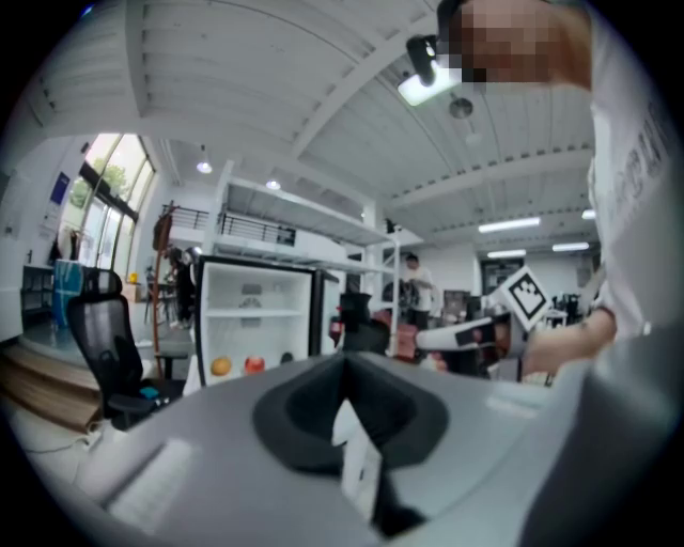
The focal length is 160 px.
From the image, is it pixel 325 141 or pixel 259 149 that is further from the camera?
pixel 325 141

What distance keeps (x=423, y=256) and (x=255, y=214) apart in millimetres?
5071

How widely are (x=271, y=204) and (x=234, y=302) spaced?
3.126ft

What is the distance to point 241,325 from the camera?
0.620 meters

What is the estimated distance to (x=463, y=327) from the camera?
0.551 feet

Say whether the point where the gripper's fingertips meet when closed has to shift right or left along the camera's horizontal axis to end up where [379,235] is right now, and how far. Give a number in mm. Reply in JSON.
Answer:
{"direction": "right", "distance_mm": 429}

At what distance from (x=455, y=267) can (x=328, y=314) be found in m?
4.991

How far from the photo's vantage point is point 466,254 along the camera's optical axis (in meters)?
4.158

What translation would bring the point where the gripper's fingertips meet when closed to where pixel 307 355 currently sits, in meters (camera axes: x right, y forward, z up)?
(-0.151, 0.485, -0.271)

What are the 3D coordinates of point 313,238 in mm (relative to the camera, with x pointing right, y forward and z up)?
(-961, 5121, 1147)

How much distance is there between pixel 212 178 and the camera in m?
2.858

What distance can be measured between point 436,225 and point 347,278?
8.556ft

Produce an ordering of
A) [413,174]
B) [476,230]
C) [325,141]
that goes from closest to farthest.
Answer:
[325,141] → [413,174] → [476,230]

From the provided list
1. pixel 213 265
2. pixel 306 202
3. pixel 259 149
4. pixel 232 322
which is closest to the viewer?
pixel 213 265

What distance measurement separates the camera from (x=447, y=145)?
139.7cm

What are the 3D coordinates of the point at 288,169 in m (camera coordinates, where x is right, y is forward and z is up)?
(-0.695, 1.765, 1.321)

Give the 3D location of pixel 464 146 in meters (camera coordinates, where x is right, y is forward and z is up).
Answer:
(1.426, 1.332, 1.502)

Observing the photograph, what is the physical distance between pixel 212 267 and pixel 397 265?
73.86 inches

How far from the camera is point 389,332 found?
73.9cm

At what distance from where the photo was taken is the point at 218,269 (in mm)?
428

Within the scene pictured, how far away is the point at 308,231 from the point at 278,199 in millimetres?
723

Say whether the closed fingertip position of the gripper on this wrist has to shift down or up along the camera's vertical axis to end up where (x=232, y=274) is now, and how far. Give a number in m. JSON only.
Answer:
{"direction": "up", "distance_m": 0.053}

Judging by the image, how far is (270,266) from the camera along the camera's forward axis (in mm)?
532

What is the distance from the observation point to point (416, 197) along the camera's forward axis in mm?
2402

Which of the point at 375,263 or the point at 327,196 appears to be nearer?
the point at 375,263

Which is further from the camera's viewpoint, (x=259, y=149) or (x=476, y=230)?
(x=476, y=230)

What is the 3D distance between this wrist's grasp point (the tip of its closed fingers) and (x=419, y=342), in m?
0.136
